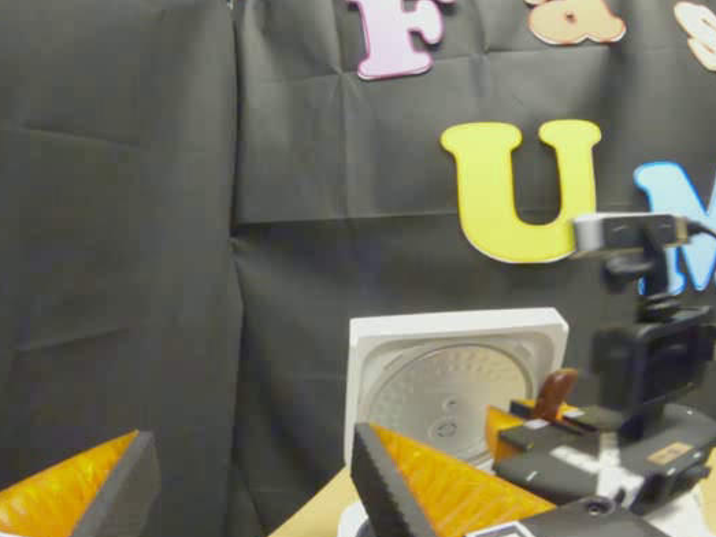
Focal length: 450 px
In this picture, how far from the camera is the spot at column 358, row 185? Roughly 1039 millimetres.
In this picture, how far from the camera is the lid near column 453, row 369? Roughly 494 millimetres.
In this picture, how far from the camera is the spot at column 247, row 37? Roughly 1133 millimetres.
